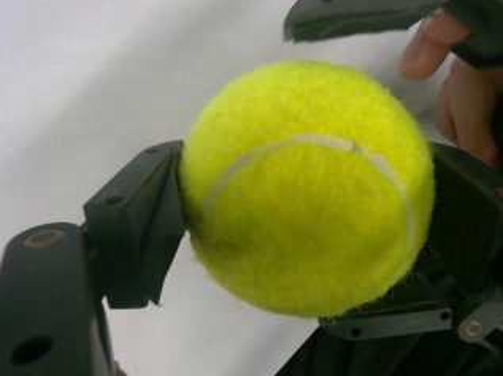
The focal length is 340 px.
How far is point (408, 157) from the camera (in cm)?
8.2
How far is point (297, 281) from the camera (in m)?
0.084
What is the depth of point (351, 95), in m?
0.082
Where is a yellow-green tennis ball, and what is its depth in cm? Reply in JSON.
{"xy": [307, 165], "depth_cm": 7.6}
